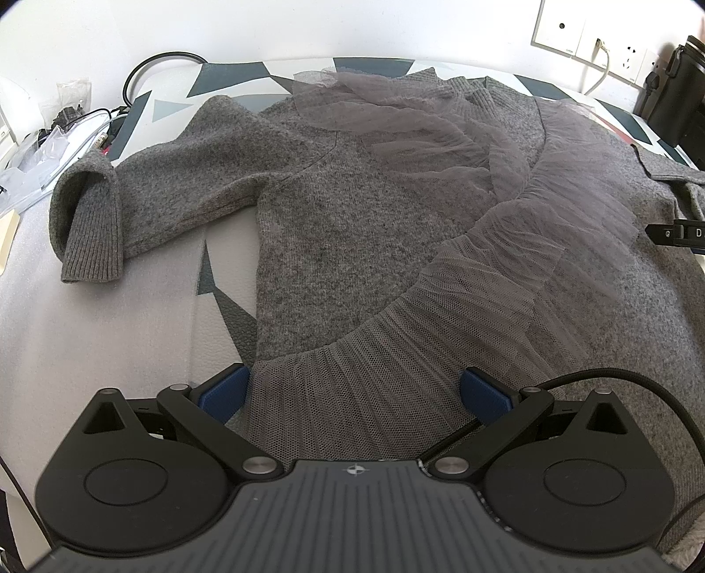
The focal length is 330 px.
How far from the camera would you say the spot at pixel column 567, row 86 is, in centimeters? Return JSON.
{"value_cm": 39.0}

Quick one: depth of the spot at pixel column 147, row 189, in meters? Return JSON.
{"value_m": 0.222}

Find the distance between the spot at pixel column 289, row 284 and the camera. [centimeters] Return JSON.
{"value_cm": 17.2}

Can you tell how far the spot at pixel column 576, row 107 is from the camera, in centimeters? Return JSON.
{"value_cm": 30.3}

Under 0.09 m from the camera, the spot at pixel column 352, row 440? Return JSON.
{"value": false}

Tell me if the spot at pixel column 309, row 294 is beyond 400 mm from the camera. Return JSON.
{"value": false}

